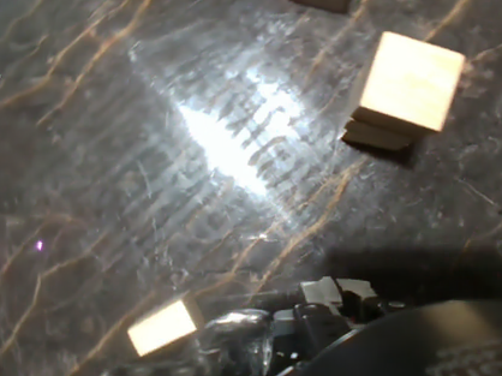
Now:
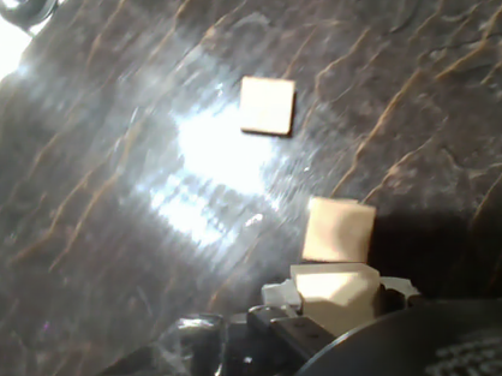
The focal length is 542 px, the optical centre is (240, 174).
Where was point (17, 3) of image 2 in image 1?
out of view
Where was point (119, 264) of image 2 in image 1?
[117, 135]
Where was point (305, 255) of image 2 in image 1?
[365, 104]
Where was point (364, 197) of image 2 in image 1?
hidden
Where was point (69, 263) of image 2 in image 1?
[57, 125]
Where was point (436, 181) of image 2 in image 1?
out of view
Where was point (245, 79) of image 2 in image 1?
out of view
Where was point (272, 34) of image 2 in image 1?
out of view
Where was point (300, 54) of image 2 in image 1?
out of view
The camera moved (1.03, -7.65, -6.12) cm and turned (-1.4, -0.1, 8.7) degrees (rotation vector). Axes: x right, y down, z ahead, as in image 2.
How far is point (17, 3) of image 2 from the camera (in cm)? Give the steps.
Same point in image 1: out of view, so can't triangulate
Estimated depth ≈ 35.2 cm
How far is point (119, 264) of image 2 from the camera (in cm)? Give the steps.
Same point in image 1: (117, 135)
Lens distortion: small
With the camera's turn undone = (117, 135) rotated by (1.4, 0.1, -8.7) degrees = (112, 141)
Shift in y = 141 - 264 = -123 px
Pixels from centre = 141 - 174 = -33 px
Depth = (focal length * move down - pixels from centre * move ahead) / shift = (542 * (-7.65) - (-33) * (-6.12)) / (-123) = (-4146.3 - 201.96) / (-123) = -4348.26 / (-123) = 35.4 cm
